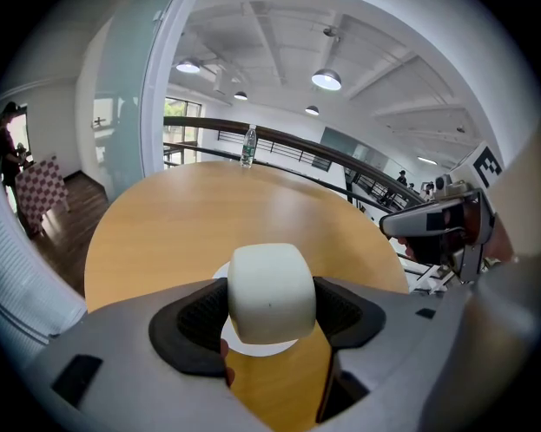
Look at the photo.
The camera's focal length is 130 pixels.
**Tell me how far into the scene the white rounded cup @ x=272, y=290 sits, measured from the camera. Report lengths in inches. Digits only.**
2.6

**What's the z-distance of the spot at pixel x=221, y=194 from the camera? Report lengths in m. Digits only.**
0.394

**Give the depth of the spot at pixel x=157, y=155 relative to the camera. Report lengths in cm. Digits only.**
75.1

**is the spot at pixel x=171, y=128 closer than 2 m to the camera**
no

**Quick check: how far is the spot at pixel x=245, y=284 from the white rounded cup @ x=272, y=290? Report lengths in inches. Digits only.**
0.6

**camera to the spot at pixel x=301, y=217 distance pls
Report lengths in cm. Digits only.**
40.3

